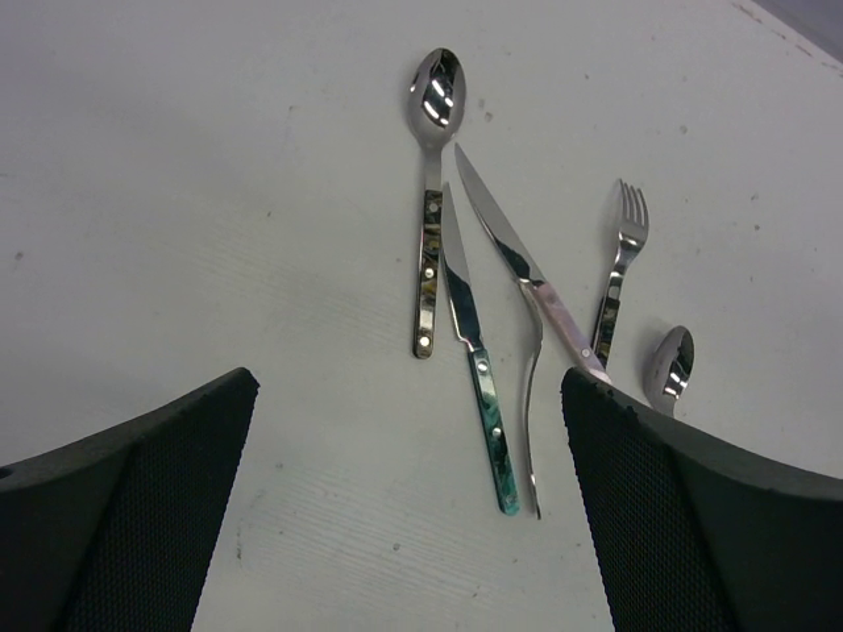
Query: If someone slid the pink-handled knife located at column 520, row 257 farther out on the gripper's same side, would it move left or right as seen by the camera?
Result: right
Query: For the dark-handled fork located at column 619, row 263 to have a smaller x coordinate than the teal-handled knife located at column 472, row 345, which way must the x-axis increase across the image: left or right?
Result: left
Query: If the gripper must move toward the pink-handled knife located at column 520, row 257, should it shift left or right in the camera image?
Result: right
